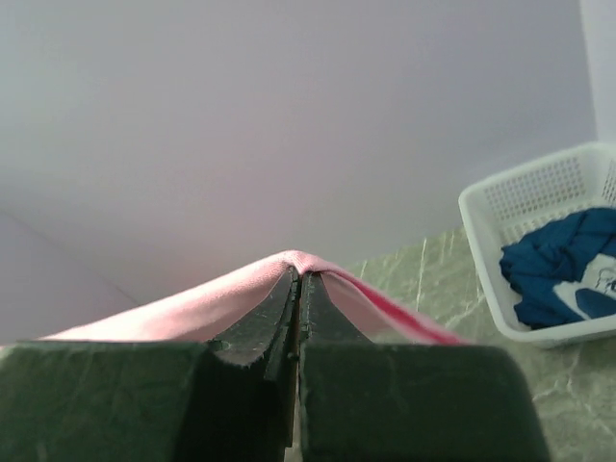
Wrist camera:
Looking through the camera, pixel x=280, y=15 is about 57.6cm away.
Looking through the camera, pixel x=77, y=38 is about 61.3cm away.
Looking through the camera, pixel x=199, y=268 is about 97.9cm away.
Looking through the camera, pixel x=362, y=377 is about 3.2cm away.
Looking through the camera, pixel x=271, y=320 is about 9.1cm away.
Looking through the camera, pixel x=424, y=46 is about 59.4cm away.
